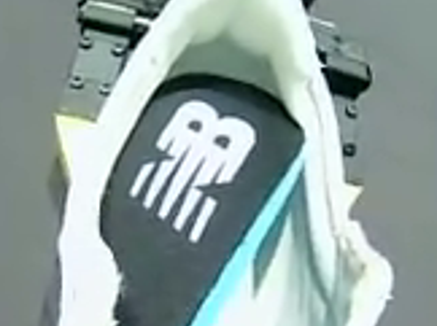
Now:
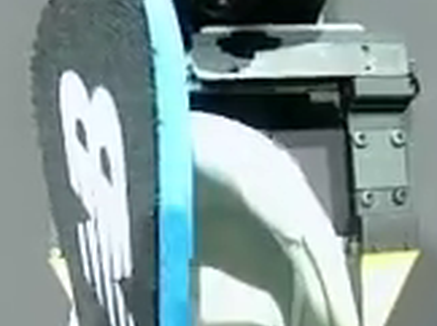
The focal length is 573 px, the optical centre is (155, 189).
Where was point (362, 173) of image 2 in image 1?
hidden
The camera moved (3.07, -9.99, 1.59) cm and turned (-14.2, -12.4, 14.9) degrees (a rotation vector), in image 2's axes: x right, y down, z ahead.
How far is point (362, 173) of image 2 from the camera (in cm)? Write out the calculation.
Same point in image 1: hidden, so can't triangulate
Depth by eye ≈ 18.5 cm
